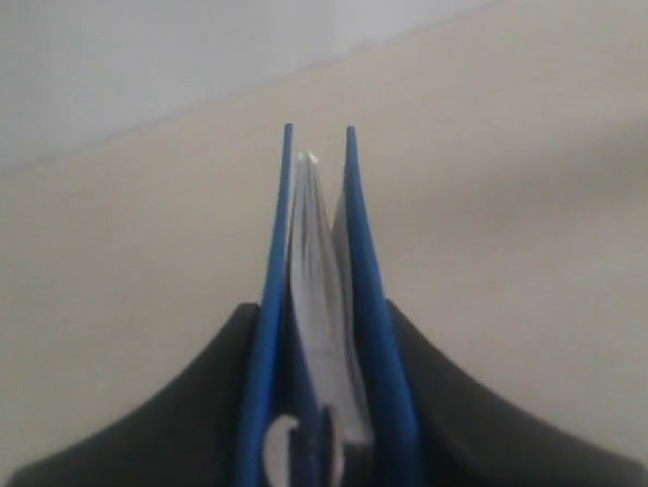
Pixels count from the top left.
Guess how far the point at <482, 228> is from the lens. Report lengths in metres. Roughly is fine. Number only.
0.37
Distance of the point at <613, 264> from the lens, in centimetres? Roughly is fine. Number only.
34
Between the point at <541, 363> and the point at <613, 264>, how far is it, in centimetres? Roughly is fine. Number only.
9
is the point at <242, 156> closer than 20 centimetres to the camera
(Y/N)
N
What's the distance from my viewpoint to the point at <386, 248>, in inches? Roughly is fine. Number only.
15
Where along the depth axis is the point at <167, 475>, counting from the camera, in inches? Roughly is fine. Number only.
2
